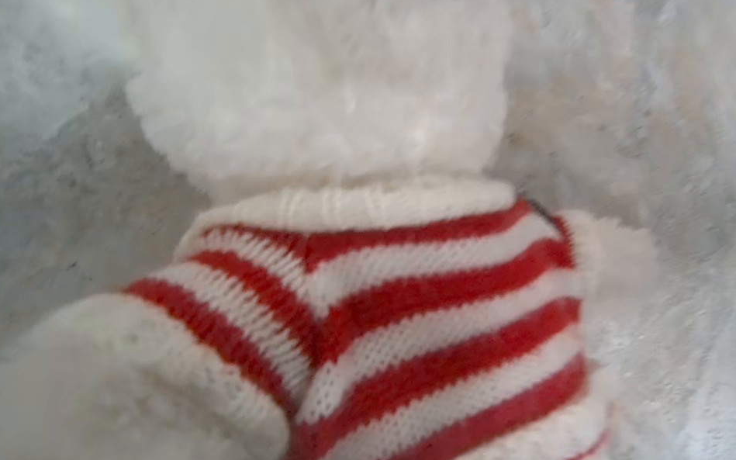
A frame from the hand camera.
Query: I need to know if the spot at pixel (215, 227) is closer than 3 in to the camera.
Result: no
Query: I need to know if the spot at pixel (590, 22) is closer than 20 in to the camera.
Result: yes
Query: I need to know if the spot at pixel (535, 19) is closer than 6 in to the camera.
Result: no
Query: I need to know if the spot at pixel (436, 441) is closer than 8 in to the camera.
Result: yes
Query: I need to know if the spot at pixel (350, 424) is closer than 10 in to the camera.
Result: yes
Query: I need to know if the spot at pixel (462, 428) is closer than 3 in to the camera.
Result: no
